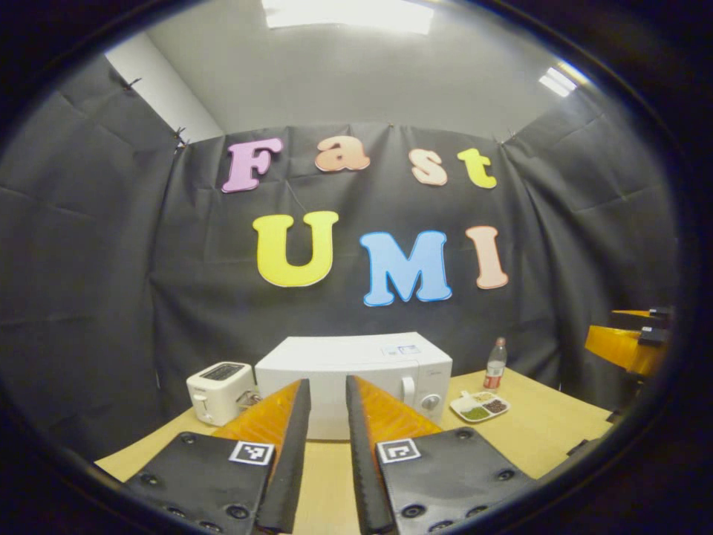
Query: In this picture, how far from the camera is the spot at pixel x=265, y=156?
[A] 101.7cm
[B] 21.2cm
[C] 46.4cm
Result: [A] 101.7cm
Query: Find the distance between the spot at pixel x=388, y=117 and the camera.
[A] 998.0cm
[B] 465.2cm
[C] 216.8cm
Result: [C] 216.8cm
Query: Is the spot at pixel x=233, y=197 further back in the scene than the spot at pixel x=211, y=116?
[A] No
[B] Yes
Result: [A] No
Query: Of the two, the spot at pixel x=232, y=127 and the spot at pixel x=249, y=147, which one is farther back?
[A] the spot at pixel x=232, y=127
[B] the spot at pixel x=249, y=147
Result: [A] the spot at pixel x=232, y=127
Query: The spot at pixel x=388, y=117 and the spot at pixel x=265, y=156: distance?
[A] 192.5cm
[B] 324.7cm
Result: [A] 192.5cm
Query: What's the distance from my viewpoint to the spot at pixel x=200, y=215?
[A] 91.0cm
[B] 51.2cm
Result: [A] 91.0cm
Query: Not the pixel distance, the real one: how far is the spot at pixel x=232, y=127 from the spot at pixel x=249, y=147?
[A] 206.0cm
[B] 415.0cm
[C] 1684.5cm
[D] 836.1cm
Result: [A] 206.0cm
